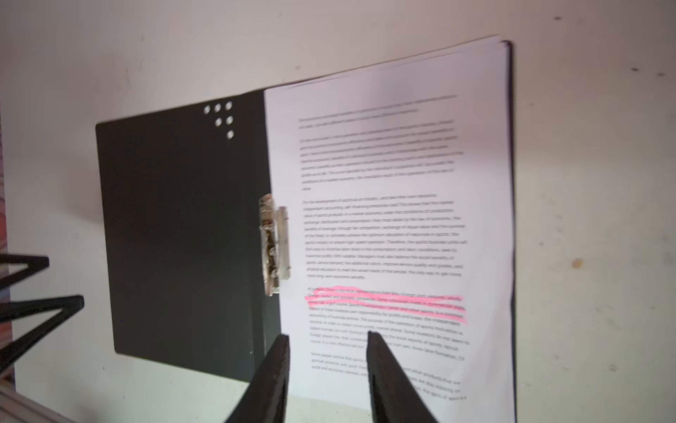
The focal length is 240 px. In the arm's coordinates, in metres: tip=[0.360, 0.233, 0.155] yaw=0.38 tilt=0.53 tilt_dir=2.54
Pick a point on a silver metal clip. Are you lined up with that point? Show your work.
Silver metal clip: pixel (273, 218)
Going straight down, the gripper lands at: (369, 261)
Error right in the picture ≈ -0.103 m
Error up in the picture ≈ 0.039 m
Picture right, in the arm's axes = (cos(yaw), sin(yaw)) = (cos(0.38), sin(0.38)) = (0.929, 0.371)
Picture up, in the arm's axes = (-sin(yaw), cos(yaw)) = (-0.371, 0.929)
Move = error right × picture right + error up × picture up = -0.103 × (0.929, 0.371) + 0.039 × (-0.371, 0.929) = (-0.110, -0.002) m
Goal = tip + move = (0.360, 0.233) + (-0.110, -0.002) = (0.250, 0.231) m
Length of the move = √((-0.110)² + (-0.002)²) = 0.110 m
Lined up (within 0.02 m)? 0.110 ≥ 0.02, so no
